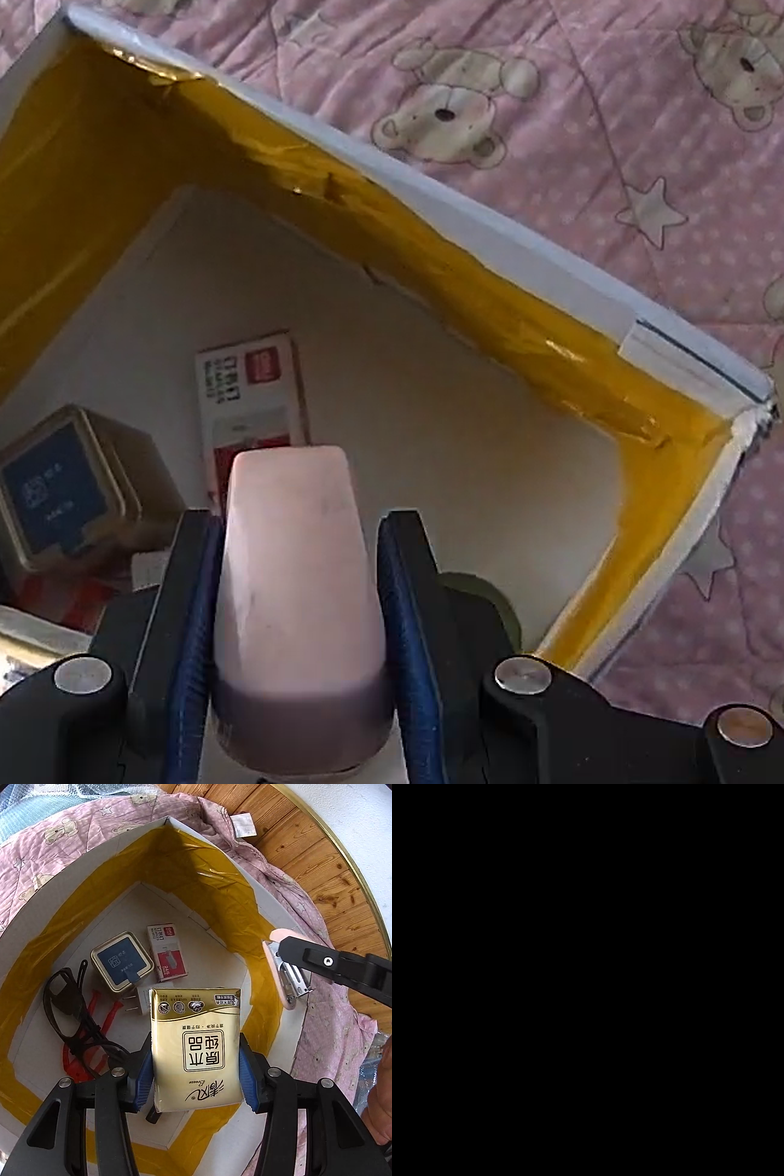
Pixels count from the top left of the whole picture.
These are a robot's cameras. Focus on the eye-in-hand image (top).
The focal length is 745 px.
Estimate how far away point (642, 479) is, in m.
0.213
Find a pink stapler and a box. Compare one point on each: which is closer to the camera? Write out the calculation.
Pink stapler: pixel (297, 604), depth ≈ 9.8 cm
Box: pixel (691, 351), depth ≈ 13.2 cm
Compare the depths: 9.8 < 13.2
Closer to the camera: pink stapler
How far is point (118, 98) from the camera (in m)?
0.244
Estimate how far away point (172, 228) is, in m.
0.309
